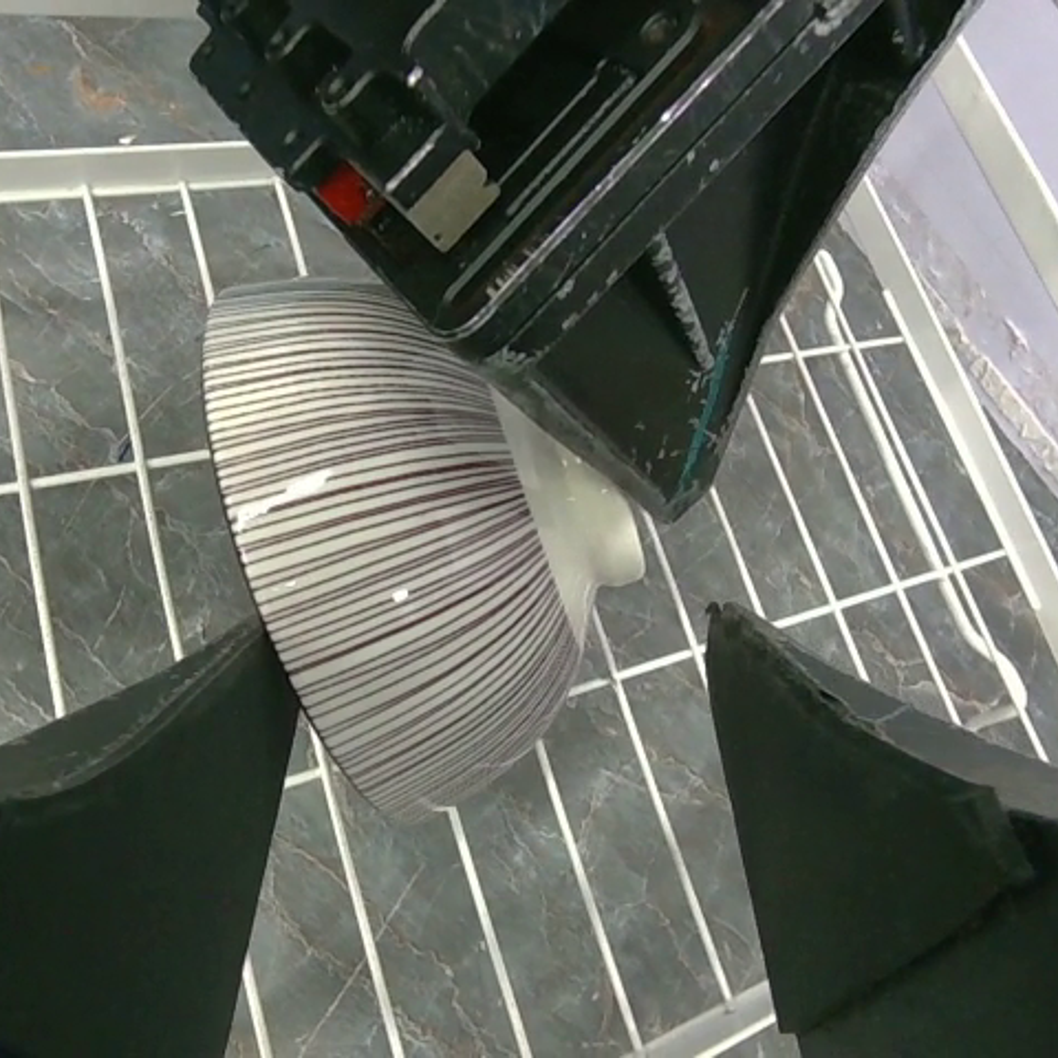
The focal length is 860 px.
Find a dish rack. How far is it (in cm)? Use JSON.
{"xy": [629, 953], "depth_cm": 25.0}
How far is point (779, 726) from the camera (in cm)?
10.8
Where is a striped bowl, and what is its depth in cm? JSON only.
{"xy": [428, 545], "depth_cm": 12.4}
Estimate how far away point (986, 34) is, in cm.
31.7
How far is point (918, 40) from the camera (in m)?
0.098
